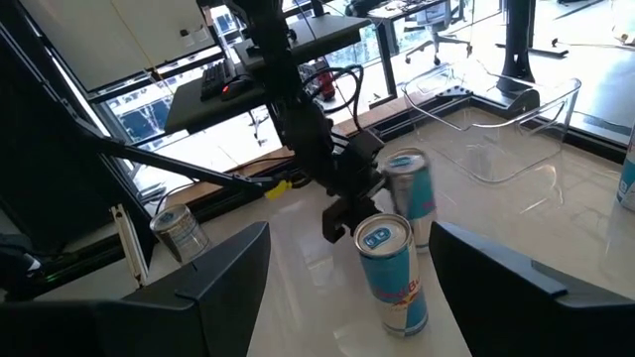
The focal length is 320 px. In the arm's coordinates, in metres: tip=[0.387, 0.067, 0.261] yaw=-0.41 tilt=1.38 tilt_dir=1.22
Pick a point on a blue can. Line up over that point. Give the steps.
Blue can: pixel (384, 243)
Going straight down, the gripper lands: below the picture
Error right in the picture: about 0.003 m
Error up in the picture: about 0.128 m
Picture right, in the arm's axes = (cos(yaw), sin(yaw)) = (cos(-0.41), sin(-0.41)) = (0.917, -0.399)
Picture up, in the arm's axes = (-sin(yaw), cos(yaw)) = (0.399, 0.917)
Move = error right * picture right + error up * picture up = 0.003 * (0.917, -0.399) + 0.128 * (0.399, 0.917) = (0.054, 0.116) m
Target = tip + move = (0.387, 0.067) + (0.054, 0.116) = (0.441, 0.183) m
Distance to move = sqrt(0.054^2 + 0.116^2) = 0.128 m
Lined up to begin with (within 0.02 m)? 0.128 >= 0.02, so no
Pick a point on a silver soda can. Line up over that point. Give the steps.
Silver soda can: pixel (407, 165)
Going straight down, the gripper lands: below the picture
Error right in the picture: about 0.048 m
Error up in the picture: about 0.236 m
Picture right, in the arm's axes = (cos(yaw), sin(yaw)) = (cos(-0.41), sin(-0.41)) = (0.917, -0.399)
Picture up, in the arm's axes = (-sin(yaw), cos(yaw)) = (0.399, 0.917)
Move = error right * picture right + error up * picture up = 0.048 * (0.917, -0.399) + 0.236 * (0.399, 0.917) = (0.138, 0.197) m
Target = tip + move = (0.387, 0.067) + (0.138, 0.197) = (0.525, 0.264) m
Distance to move = sqrt(0.138^2 + 0.197^2) = 0.241 m
Lined up to begin with (within 0.02 m)? 0.241 >= 0.02, so no
